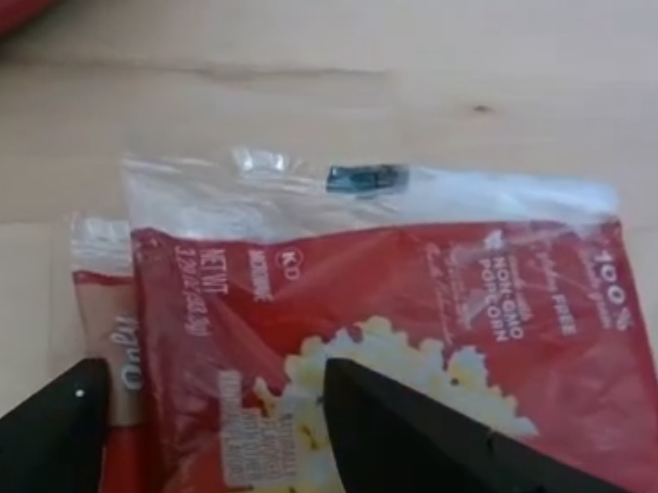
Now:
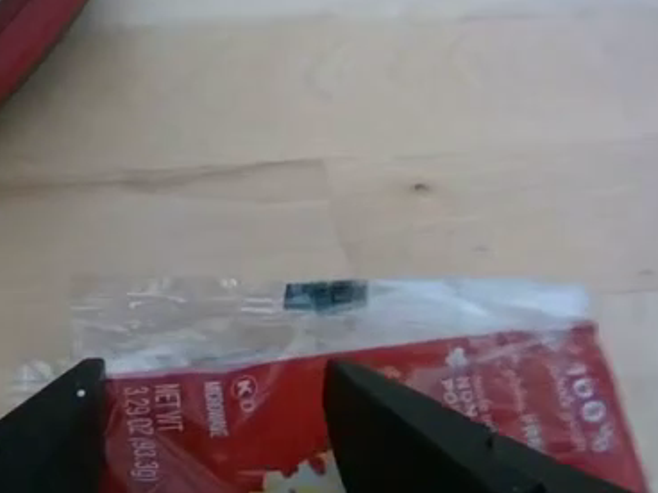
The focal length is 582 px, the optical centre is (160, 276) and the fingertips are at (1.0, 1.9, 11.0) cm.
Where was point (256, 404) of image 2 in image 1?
[300, 273]
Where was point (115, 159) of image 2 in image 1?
[189, 49]
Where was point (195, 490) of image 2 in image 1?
[242, 348]
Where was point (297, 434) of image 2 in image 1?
[338, 305]
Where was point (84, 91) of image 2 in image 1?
out of view
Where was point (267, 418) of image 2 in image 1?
[309, 288]
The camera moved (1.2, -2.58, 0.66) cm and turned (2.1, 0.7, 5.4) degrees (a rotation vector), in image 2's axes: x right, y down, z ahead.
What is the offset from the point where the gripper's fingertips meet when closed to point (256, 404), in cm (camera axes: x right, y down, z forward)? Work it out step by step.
In image 1: (300, 273)
Lens distortion: small
Corrected for the turn = (300, 273) rotated by (-2.1, -0.7, -5.4) degrees = (293, 281)
Shift in y = 281 − 404 = -123 px
Pixels from centre = 281 − 276 = 5 px
Depth = (focal length × move down − pixels from centre × move ahead) / shift = (582 × (-2.58) − 5 × 0.66) / (-123) = (-1501.56 − 3.3) / (-123) = -1504.86 / (-123) = 12.2 cm
Right of the camera = (x − centre x) × depth / focal length = (256 − 160) × 12.2 / 582 = 2.0 cm
Down from the camera = (y − centre y) × depth / focal length = (404 − 276) × 12.2 / 582 = 2.7 cm
Offset = (right, down, depth) − fingertips = (2.0, 2.7, 12.2) − (1.0, 1.9, 11.0) = (1.0, 0.8, 1.2) cm
Would closing now pinch that exact spot? maybe
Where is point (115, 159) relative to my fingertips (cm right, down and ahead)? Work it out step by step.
In image 1: (189, 49)
Lens distortion: small
Corrected for the turn = (189, 49) rotated by (-2.1, -0.7, -5.4) degrees = (161, 72)
Shift in y = 72 − 159 = -87 px
Pixels from centre = 72 − 276 = -204 px
Depth = (focal length × move down − pixels from centre × move ahead) / shift = (582 × (-2.58) − (-204) × 0.66) / (-87) = (-1501.56 − (-134.64)) / (-87) = -1366.92 / (-87) = 15.7 cm
Right of the camera = (x − centre x) × depth / focal length = (115 − 160) × 15.7 / 582 = -1.2 cm
Down from the camera = (y − centre y) × depth / focal length = (159 − 276) × 15.7 / 582 = -3.2 cm
Offset = (right, down, depth) − fingertips = (-1.2, -3.2, 15.7) − (1.0, 1.9, 11.0) = (-2.2, -5.1, 4.7) cm
Would closing now pinch that exact spot? no
